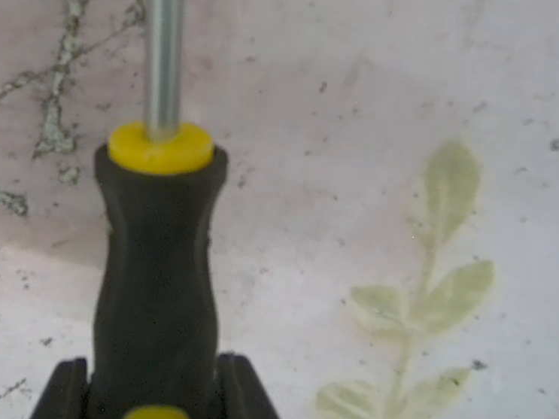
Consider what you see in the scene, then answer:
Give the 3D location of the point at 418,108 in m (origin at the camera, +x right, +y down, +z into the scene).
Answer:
(0.027, -0.020, 0.113)

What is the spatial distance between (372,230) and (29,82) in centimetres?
8.2

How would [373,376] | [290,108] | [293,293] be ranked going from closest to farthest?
[290,108] < [293,293] < [373,376]

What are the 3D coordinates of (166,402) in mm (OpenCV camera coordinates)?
(-18, 27, 82)

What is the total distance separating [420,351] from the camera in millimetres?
152

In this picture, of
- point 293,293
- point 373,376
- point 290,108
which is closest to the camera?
point 290,108

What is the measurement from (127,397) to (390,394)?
9.5 cm

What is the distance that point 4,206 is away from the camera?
3.95 inches

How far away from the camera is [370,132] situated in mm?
113

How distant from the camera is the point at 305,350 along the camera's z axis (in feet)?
0.470

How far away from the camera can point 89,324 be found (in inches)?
4.82

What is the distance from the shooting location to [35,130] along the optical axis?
0.093 metres

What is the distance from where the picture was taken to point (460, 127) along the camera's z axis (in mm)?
118

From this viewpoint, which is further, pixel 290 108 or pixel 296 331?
pixel 296 331

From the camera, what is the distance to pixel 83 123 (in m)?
0.095

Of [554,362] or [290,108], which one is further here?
[554,362]

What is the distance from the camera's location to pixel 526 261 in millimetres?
143

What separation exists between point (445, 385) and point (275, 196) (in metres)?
0.076

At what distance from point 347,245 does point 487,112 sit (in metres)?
0.040

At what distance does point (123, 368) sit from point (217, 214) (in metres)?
0.042

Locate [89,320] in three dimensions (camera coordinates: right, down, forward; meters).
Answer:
(-0.046, 0.025, 0.122)

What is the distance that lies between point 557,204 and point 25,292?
0.123 meters

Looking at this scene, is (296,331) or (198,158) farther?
(296,331)
